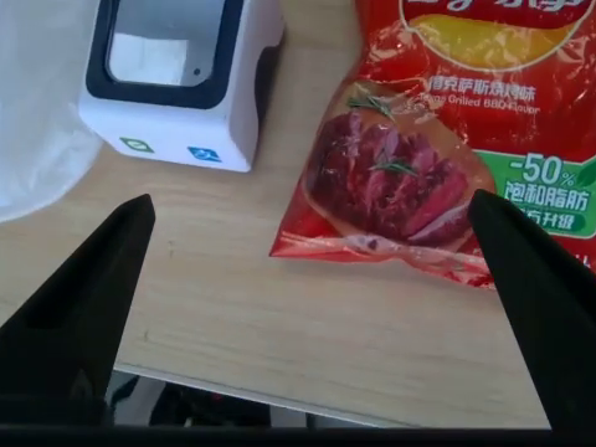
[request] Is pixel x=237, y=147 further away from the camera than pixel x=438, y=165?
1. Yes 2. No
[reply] 1.
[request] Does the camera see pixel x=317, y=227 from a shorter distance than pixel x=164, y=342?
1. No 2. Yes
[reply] 2.
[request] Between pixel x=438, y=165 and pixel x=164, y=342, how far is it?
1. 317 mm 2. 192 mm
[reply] 2.
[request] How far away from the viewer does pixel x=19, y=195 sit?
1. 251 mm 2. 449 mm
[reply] 1.
